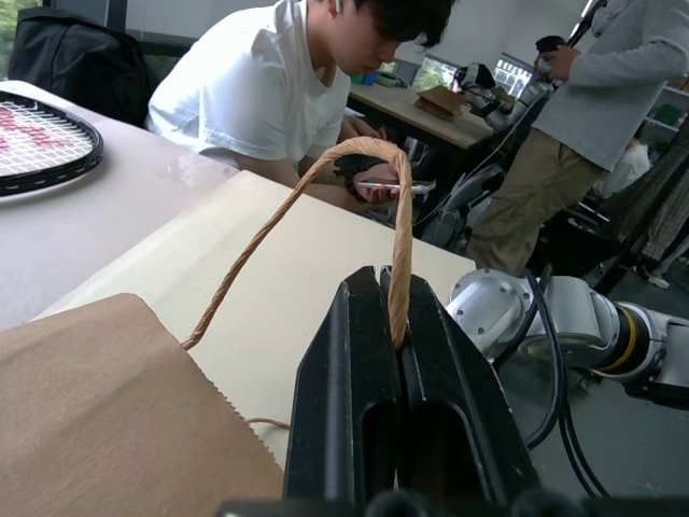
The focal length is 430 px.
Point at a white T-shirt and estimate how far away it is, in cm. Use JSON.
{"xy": [244, 92], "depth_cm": 72.4}
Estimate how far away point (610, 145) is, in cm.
126.5
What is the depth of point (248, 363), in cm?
32.7
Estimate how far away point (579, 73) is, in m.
1.199
